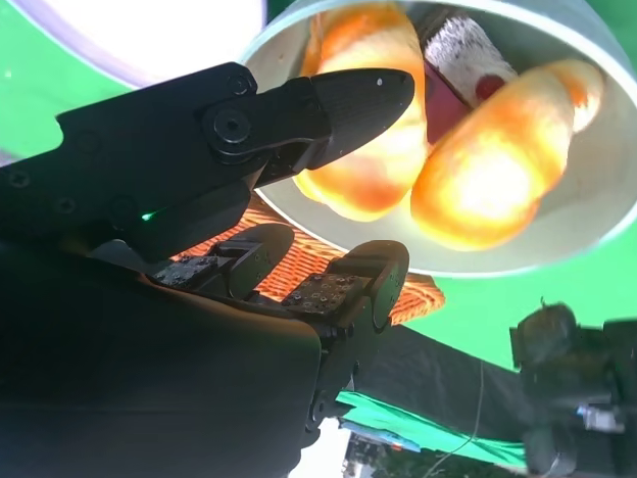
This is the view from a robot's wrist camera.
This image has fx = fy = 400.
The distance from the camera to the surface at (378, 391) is 89.0 centimeters.
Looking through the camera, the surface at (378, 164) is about 16.7 centimeters away.
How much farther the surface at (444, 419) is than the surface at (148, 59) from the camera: 58.0 centimeters.
